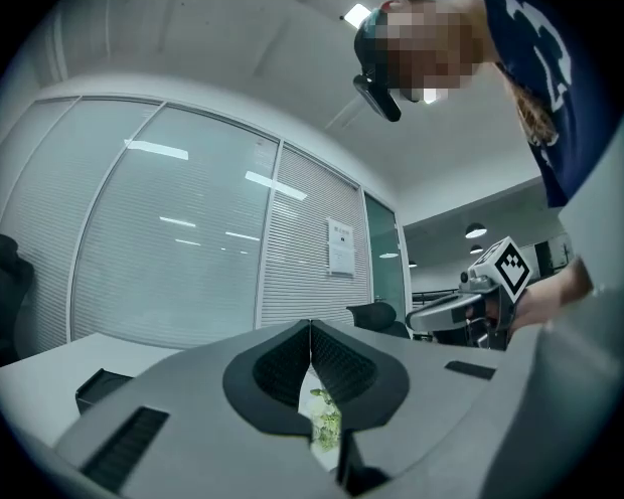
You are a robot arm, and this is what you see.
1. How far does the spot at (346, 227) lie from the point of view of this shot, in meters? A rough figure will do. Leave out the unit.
1.45
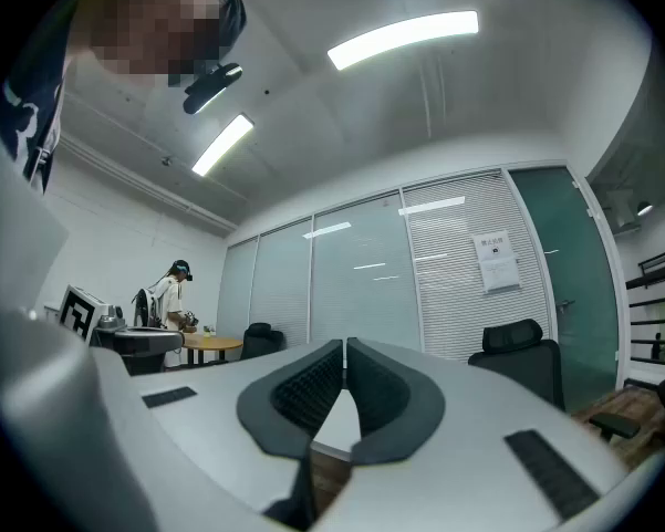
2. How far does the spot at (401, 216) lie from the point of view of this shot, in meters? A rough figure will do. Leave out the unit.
1.52
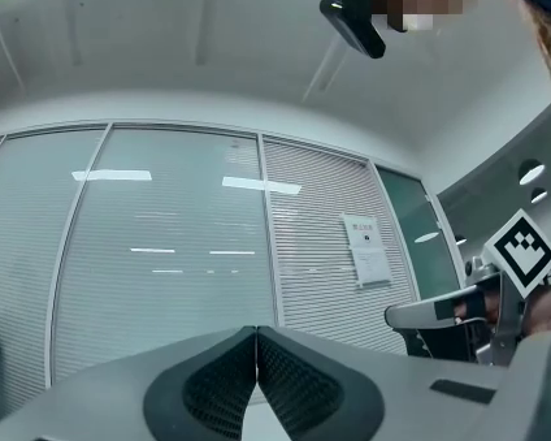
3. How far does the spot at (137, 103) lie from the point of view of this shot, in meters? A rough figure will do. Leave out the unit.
1.23
